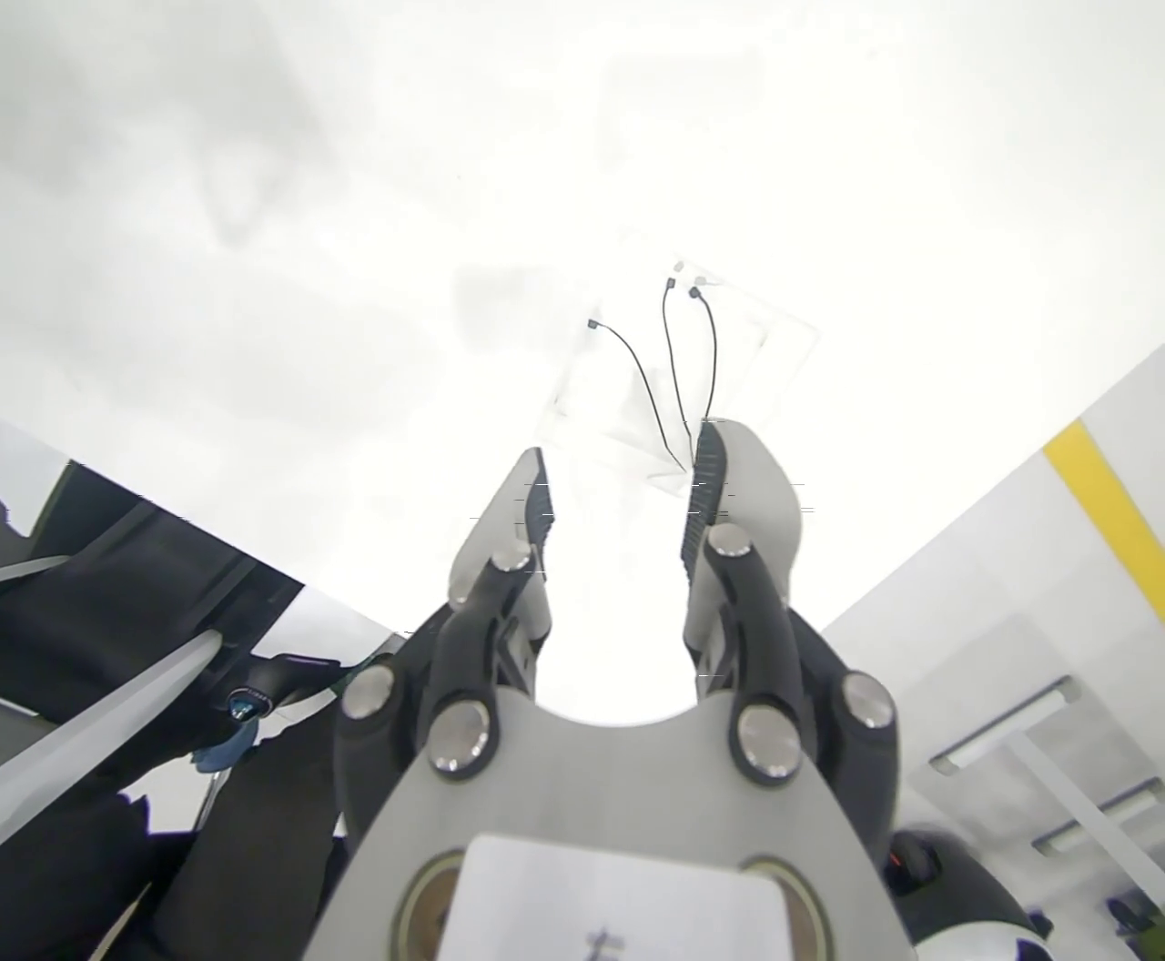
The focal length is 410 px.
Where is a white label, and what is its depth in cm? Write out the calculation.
Pixel: (528, 899)
Edge pixels: (454, 897), (783, 897)
Apparent span = 783 − 454 = 329 px
Actual span ≈ 3.7 cm
Distance from the camera = focal length × actual span / apparent span = 410 × 3.7 / 329 = 4.6 cm
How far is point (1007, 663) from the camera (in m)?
1.228
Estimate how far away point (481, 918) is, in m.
0.044
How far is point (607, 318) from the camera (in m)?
0.201
